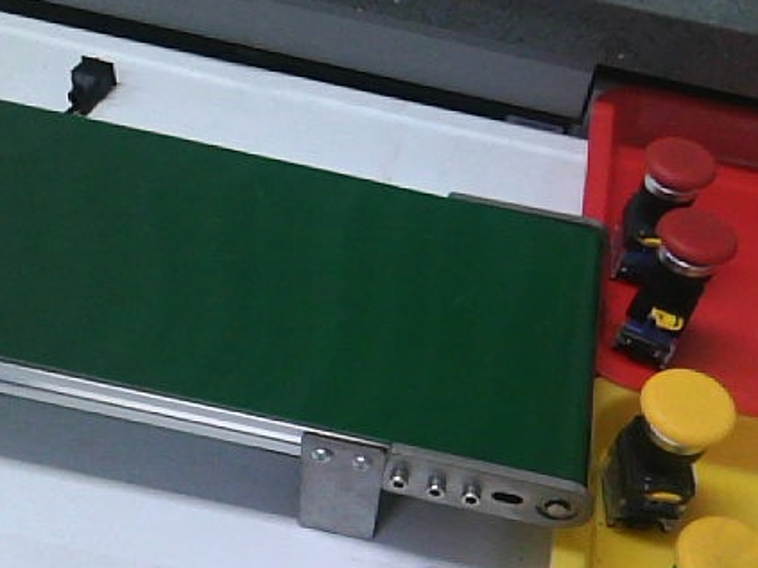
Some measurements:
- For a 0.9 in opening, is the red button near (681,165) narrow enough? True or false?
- false
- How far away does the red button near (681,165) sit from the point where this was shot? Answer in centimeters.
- around 44.1 cm
